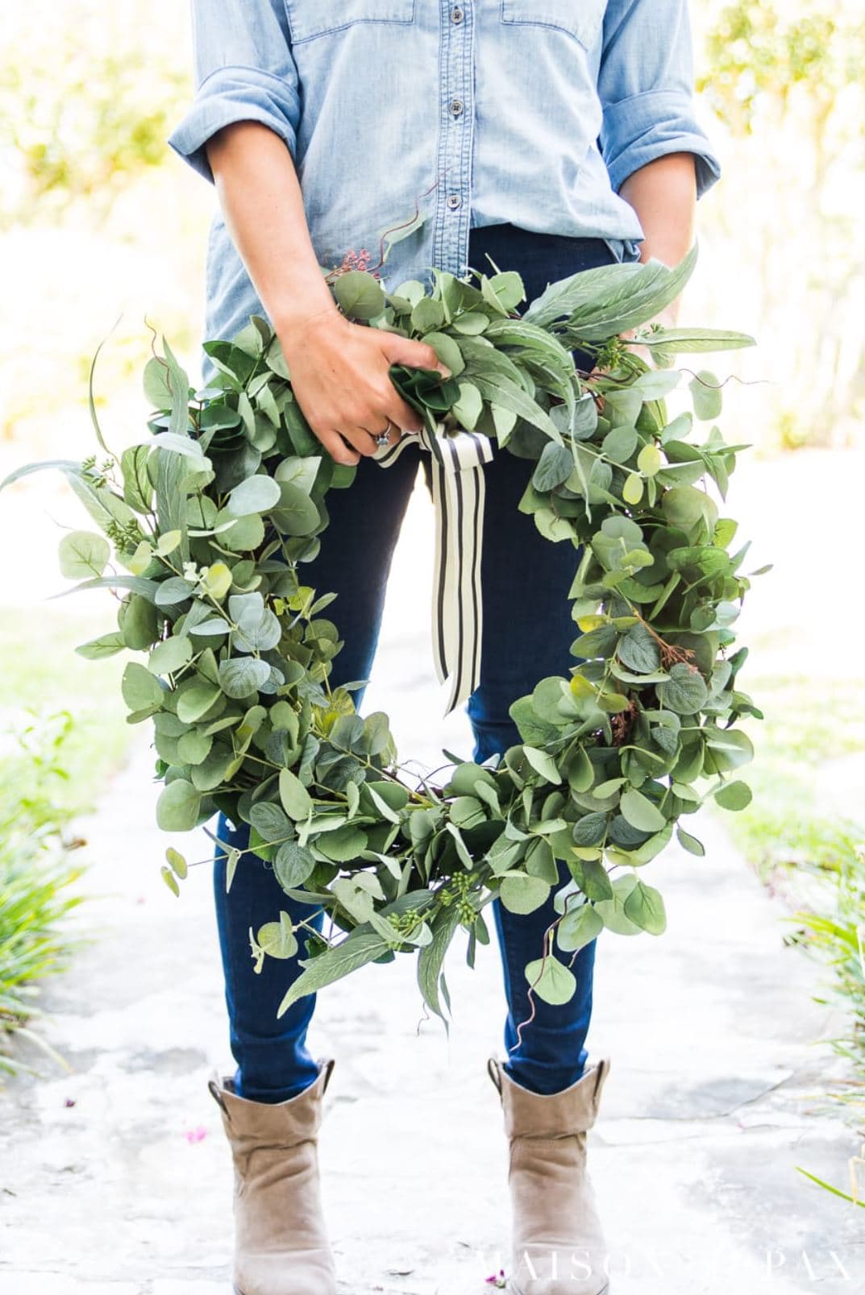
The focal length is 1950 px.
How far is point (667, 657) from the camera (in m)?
1.686
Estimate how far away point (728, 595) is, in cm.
169.4
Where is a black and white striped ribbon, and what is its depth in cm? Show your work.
Pixel: (454, 549)
Endpoints: (443, 425), (463, 699)
Apparent span = √((463 - 443)² + (699 - 425)²) = 275 px
True span ≈ 24.2 cm
Distance from the camera = focal length × true span / apparent span = 1950 × 24.2 / 275 = 171.6 cm
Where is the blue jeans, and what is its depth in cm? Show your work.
Pixel: (487, 711)
Endpoints: (312, 1081), (526, 232)
Apparent span = √((526 - 312)² + (1081 - 232)²) = 876 px
True span ≈ 81.3 cm
Distance from the camera = focal length × true span / apparent span = 1950 × 81.3 / 876 = 181.0 cm
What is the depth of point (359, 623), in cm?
179.8
